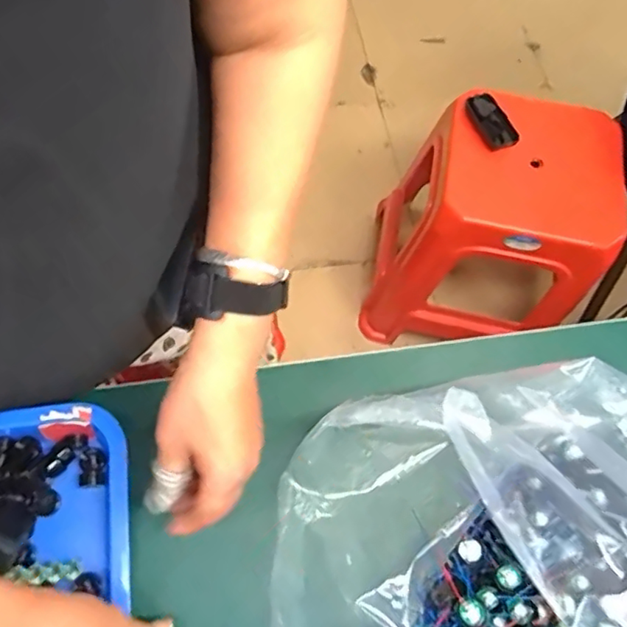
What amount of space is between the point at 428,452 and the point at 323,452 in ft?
0.308

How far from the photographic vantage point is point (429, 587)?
0.430 m

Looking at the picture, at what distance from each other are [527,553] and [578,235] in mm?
731

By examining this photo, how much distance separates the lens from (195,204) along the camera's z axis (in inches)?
14.19

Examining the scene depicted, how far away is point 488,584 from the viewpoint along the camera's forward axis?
1.428 ft

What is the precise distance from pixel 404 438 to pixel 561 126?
761mm

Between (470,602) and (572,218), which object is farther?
(572,218)

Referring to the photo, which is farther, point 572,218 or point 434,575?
point 572,218

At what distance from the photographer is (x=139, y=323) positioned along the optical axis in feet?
1.346

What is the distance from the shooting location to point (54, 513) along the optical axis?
0.466 m

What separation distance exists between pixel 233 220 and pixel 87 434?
26.4 centimetres

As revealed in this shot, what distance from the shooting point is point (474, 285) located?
157.3 cm

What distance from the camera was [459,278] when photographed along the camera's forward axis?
1615 millimetres

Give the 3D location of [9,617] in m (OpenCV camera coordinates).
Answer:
(-0.170, 0.168, 0.312)

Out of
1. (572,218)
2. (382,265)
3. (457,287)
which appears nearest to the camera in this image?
(572,218)

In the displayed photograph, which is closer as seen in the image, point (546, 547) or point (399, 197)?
point (546, 547)

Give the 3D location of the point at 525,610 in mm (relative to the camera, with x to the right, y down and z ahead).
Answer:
(141, 199, 419)

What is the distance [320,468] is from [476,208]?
622mm

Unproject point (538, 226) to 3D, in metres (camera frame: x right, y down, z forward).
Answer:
(0.350, -0.141, 0.926)

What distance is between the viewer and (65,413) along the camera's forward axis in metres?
0.467

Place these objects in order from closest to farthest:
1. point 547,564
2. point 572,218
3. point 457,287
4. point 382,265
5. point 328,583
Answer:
point 547,564, point 328,583, point 572,218, point 382,265, point 457,287

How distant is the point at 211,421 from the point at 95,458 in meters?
0.187

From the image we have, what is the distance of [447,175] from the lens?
0.980 metres
